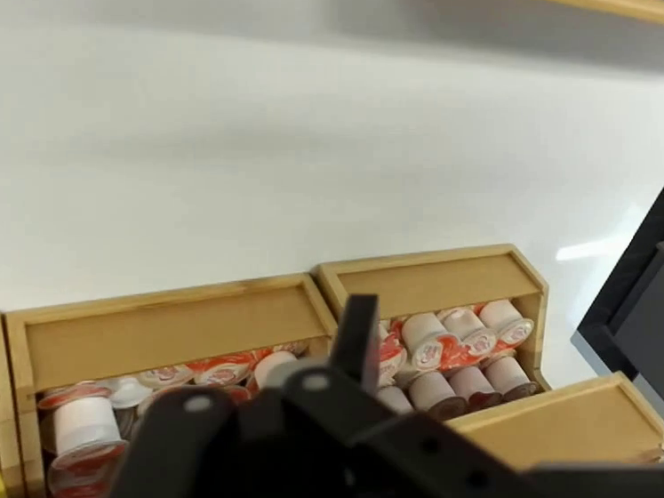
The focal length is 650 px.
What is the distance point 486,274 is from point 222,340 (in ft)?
0.637

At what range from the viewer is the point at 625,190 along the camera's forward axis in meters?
0.500

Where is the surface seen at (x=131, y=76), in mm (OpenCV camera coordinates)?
(-84, -73, 294)

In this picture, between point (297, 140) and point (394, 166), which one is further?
point (394, 166)

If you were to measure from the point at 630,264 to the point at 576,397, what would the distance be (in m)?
2.294

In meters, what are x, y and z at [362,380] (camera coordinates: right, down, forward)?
(0.006, 0.026, 0.128)

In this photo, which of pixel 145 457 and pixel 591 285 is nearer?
pixel 145 457

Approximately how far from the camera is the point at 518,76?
14.70 inches

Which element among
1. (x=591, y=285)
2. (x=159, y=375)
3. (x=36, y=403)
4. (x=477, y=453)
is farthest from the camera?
(x=591, y=285)

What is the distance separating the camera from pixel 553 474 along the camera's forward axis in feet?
0.296

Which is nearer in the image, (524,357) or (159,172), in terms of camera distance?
(159,172)

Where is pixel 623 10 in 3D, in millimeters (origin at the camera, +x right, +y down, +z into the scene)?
(117, -96, 249)

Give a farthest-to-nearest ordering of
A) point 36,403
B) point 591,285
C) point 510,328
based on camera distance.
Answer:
1. point 591,285
2. point 510,328
3. point 36,403

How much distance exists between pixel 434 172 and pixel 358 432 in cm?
31.9

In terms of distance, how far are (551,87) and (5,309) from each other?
32.5 centimetres

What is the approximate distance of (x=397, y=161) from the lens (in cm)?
38.3

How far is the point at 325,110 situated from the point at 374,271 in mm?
131

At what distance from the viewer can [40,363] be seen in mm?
336

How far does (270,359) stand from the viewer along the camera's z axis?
0.396 meters

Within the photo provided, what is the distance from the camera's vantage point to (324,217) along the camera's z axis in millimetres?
393

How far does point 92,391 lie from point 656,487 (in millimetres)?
316

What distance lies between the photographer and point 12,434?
32.3 centimetres

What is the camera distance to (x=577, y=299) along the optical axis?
0.595m
